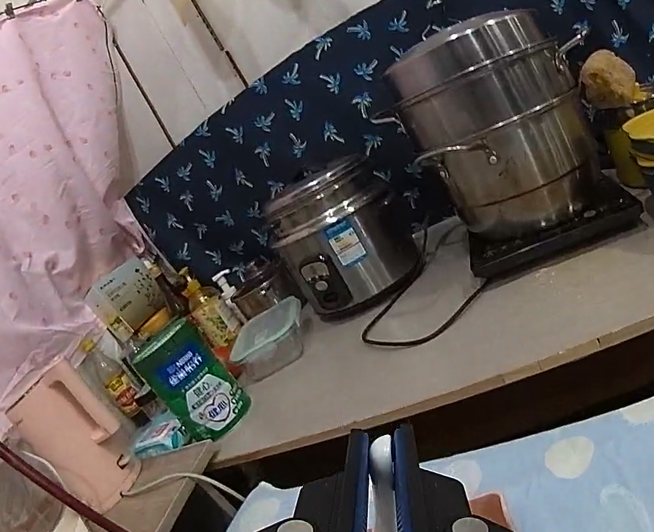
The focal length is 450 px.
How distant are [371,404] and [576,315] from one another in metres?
0.275

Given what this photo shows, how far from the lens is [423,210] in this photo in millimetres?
1036

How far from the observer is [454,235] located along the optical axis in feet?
3.053

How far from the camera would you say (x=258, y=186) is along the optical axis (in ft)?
3.624

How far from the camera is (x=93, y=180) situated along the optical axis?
1088 millimetres

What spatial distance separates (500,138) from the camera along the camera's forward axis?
1.835 feet

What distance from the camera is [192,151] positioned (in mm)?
1102

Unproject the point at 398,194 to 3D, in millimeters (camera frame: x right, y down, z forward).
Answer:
(162, -165, 1025)

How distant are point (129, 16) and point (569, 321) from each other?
134.7cm

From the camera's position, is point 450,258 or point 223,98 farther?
point 223,98

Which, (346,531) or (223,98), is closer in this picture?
(346,531)

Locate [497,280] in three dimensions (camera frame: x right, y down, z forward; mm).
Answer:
(256, 19, 648)

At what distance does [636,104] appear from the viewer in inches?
22.97

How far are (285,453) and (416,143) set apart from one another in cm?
49.9

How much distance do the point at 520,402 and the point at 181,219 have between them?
38.96 inches

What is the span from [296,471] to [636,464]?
0.473 meters

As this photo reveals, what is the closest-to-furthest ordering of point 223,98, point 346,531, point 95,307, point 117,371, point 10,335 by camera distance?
point 346,531, point 10,335, point 117,371, point 95,307, point 223,98

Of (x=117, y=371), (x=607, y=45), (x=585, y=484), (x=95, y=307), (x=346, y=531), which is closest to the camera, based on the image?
(x=346, y=531)

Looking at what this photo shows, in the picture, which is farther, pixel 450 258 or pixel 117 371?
pixel 117 371

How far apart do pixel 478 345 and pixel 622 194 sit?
334 millimetres

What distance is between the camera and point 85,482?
599mm

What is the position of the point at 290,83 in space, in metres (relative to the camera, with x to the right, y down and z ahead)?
(-0.091, -0.415, 0.969)

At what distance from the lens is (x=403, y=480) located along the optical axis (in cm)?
9.0
